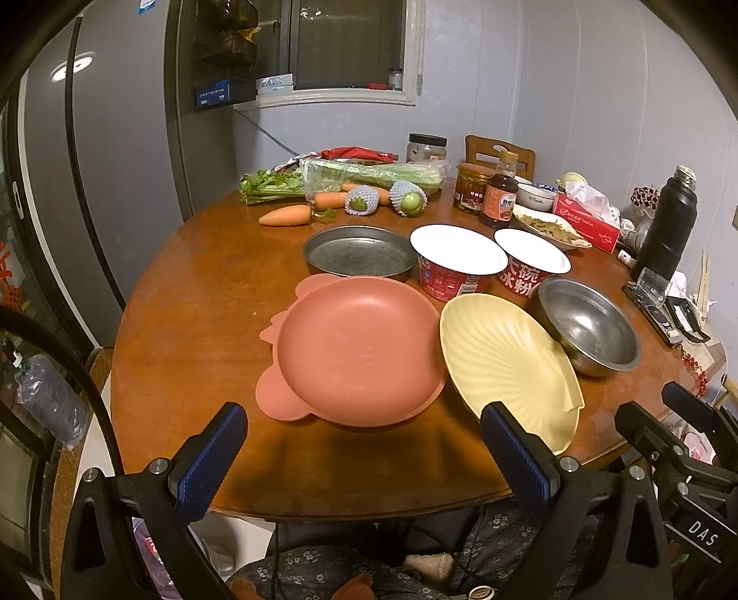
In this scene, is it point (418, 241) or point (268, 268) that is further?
point (268, 268)

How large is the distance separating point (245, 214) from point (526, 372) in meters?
0.52

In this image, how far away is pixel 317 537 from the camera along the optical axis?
0.28 m

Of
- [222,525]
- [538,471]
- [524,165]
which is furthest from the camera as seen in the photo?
[524,165]

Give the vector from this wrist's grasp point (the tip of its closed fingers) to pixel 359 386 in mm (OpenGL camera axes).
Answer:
(-5, -13, -80)

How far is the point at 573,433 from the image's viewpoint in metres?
0.15

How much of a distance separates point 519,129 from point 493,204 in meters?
1.29

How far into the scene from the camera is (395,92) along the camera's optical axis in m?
1.07

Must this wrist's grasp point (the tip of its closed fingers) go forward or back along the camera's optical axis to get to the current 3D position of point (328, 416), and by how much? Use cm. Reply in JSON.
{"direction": "forward", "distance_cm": 3.7}

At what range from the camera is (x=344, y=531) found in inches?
11.28

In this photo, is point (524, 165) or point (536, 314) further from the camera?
point (524, 165)

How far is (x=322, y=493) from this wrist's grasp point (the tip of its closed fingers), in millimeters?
80

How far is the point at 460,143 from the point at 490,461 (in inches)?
63.79

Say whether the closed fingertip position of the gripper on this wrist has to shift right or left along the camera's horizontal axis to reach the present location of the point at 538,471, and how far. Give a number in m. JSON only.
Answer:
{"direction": "right", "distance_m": 0.050}

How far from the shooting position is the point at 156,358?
0.22 metres

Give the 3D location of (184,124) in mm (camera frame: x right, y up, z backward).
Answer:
(-610, 663, -625)

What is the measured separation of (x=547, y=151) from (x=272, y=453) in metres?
1.59

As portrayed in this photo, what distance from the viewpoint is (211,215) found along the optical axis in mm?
480

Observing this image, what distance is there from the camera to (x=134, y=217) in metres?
0.70

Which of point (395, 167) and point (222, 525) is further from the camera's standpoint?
point (222, 525)

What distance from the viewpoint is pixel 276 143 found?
1.19 m

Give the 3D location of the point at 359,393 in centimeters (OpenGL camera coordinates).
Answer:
(-0.5, -5.2, -20.6)

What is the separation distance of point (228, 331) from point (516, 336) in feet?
0.90

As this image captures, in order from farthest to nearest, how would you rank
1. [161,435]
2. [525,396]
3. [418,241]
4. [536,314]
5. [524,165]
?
[524,165] > [418,241] > [536,314] > [525,396] > [161,435]

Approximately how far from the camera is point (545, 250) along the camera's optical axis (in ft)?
1.07

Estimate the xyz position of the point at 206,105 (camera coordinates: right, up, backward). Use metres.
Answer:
(-0.558, 0.761, -0.651)

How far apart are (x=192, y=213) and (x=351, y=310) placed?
0.91 meters
